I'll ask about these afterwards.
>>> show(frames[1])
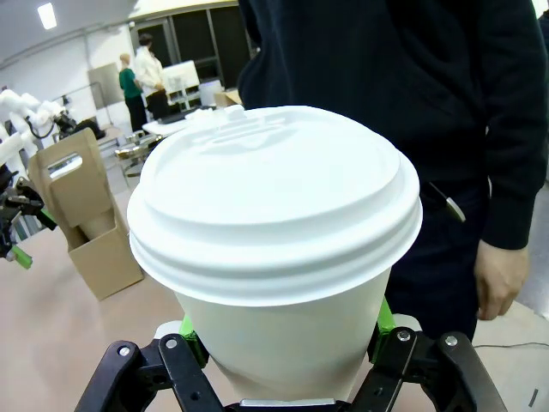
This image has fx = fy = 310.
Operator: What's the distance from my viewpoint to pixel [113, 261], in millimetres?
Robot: 398 millimetres
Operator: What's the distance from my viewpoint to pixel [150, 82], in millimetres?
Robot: 3631 millimetres
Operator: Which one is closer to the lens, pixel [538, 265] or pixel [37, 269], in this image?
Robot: Pixel [37, 269]
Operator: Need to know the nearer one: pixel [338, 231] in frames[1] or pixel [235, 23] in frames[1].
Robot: Pixel [338, 231] in frames[1]
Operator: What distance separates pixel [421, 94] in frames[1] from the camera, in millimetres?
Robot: 249 millimetres
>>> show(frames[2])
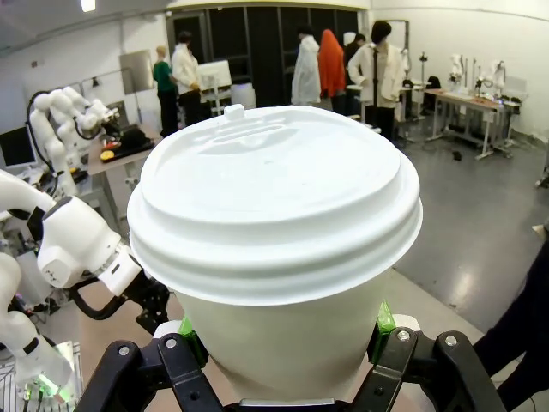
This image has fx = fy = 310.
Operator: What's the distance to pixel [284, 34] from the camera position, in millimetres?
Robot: 6136 millimetres
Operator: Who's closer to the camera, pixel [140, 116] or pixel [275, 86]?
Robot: Pixel [140, 116]
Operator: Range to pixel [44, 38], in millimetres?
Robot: 3947 millimetres
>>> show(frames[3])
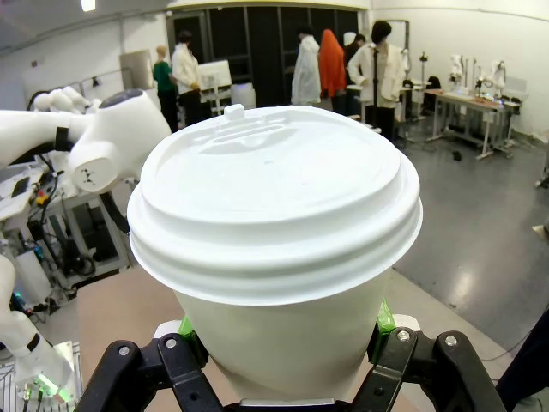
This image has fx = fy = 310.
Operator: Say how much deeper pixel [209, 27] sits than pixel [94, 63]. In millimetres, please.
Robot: 736 millimetres
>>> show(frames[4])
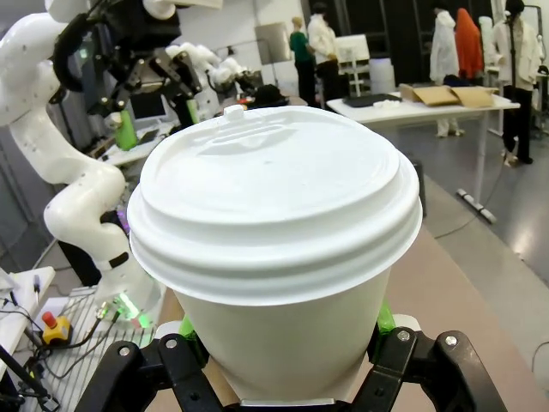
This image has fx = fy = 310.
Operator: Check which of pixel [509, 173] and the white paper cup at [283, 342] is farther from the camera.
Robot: Pixel [509, 173]
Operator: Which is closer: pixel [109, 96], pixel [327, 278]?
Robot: Pixel [327, 278]
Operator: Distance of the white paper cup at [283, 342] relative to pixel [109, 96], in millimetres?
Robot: 287 millimetres
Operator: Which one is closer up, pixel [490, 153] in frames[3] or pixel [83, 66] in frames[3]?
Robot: Pixel [490, 153] in frames[3]
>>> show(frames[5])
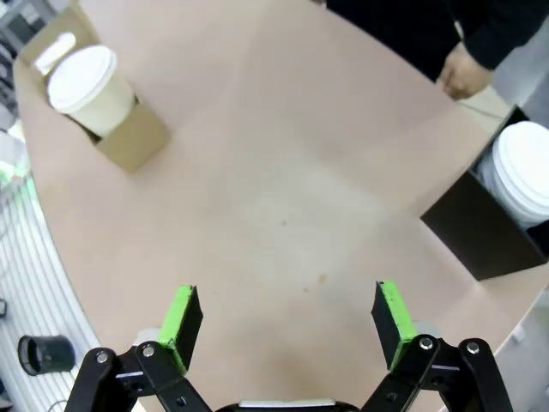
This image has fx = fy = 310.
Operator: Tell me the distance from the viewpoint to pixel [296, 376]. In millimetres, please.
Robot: 316 millimetres
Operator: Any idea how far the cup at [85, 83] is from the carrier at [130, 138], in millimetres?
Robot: 111 millimetres
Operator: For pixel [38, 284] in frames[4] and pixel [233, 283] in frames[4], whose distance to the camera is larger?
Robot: Pixel [38, 284] in frames[4]
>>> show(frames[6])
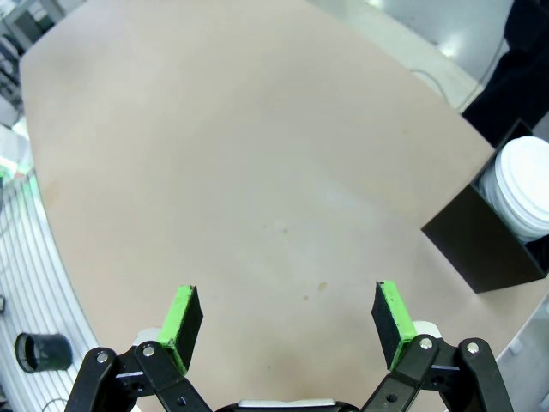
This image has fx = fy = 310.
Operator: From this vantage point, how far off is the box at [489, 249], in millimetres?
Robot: 243 millimetres
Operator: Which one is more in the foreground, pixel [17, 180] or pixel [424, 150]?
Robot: Pixel [424, 150]
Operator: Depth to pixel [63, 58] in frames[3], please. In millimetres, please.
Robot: 4355 millimetres
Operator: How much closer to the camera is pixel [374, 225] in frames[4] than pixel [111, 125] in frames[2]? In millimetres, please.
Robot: 1876 millimetres
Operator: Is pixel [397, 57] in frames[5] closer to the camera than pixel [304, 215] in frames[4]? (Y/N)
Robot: N
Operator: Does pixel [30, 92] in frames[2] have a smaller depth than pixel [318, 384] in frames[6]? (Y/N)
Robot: N
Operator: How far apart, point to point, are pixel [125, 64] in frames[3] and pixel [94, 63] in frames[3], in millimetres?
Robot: 627 millimetres
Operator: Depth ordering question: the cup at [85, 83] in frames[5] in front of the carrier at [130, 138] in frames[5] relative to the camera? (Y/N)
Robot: Y
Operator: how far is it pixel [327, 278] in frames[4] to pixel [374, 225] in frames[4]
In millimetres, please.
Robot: 15 millimetres
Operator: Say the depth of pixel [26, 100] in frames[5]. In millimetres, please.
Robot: 535 millimetres
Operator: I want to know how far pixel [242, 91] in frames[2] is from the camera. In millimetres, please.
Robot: 4515 millimetres
